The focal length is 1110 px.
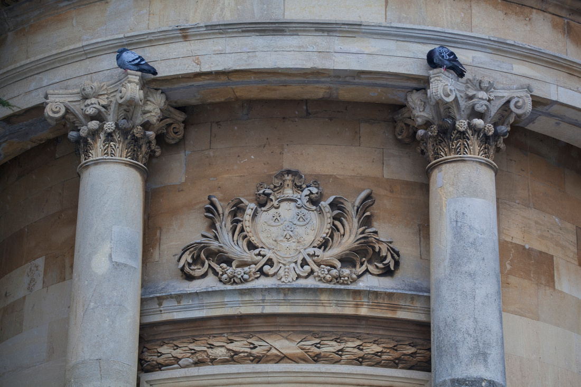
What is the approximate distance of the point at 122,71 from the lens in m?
17.3

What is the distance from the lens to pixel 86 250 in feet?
52.6

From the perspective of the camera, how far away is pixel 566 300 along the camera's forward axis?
17422 mm

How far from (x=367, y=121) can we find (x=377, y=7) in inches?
72.7

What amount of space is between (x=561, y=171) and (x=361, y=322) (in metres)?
4.57

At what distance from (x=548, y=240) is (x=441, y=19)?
392cm

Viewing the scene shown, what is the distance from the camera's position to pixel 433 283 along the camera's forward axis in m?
15.8

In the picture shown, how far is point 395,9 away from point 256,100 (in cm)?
267

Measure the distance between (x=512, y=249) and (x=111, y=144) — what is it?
21.1 feet

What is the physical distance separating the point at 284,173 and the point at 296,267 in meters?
1.66

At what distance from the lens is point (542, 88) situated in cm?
1723

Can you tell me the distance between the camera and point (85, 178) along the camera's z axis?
16703mm

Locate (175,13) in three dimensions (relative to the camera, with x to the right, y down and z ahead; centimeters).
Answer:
(-185, -289, 1775)

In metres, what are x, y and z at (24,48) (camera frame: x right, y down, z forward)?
(-4.43, -2.41, 18.44)

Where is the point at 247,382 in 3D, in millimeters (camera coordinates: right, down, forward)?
(-636, 2792, 16359)

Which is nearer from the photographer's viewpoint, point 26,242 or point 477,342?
point 477,342

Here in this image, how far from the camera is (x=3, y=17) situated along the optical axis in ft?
60.7

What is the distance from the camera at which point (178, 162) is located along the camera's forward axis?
1803 cm

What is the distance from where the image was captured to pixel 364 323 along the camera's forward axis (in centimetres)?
1655
